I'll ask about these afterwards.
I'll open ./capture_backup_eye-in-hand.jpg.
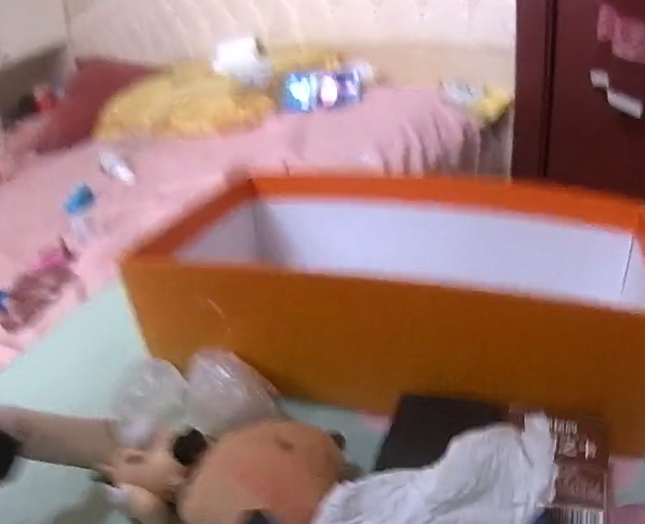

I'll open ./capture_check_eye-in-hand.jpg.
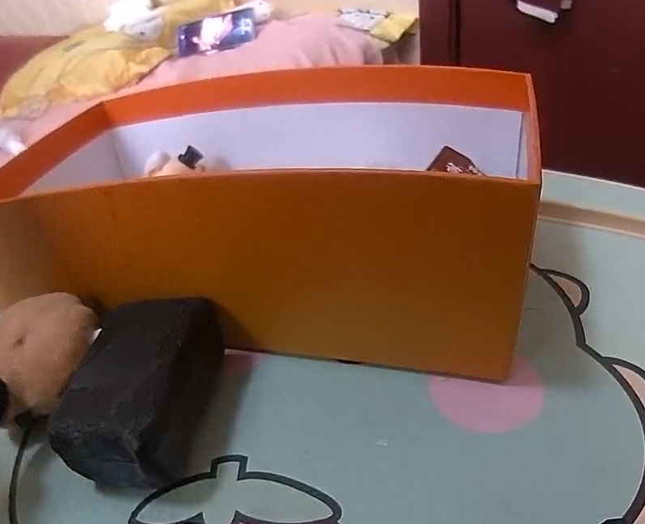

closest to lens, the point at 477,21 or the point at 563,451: The point at 563,451
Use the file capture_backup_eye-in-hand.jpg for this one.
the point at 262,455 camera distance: 0.15 m
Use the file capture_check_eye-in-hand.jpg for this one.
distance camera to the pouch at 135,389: 0.13 m
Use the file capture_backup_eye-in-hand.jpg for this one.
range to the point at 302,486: 0.14 m
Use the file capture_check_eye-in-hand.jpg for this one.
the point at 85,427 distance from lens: 0.12 m
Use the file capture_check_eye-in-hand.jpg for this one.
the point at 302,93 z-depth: 0.24 m
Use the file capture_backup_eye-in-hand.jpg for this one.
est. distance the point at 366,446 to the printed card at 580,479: 0.09 m
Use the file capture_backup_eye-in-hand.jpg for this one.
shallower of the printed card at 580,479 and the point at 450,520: The point at 450,520
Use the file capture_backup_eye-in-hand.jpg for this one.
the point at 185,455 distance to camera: 0.16 m
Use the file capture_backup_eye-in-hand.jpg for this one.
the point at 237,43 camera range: 1.19 m
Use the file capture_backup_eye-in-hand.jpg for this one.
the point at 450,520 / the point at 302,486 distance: 0.05 m
